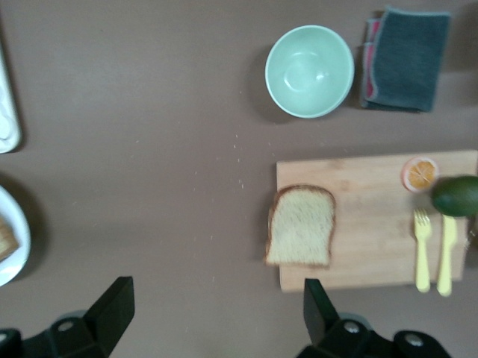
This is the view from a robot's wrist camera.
Q1. how to center the jaws on the blue bowl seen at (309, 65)? left or right, up or down, how much
(in centimeters) Answer in a sentence.
A1. Move the gripper 11.4 centimetres to the right and 19.8 centimetres up.

Q2. In the left-right direction, how far is the slice seen at (302, 210) from the fingers? (in centimeters) Tell me briefly.
A2. 11.4 centimetres to the right, more or less.

Q3. How far ahead of your fingertips is the slice seen at (302, 210), counting only the way the gripper faces? (in centimeters) Tell me briefly.
A3. 30.2 centimetres ahead.

Q4. how far ahead of the gripper tips is the blue bowl along its axis
(in centimeters) Tell me briefly.
A4. Estimated 28.3 centimetres.

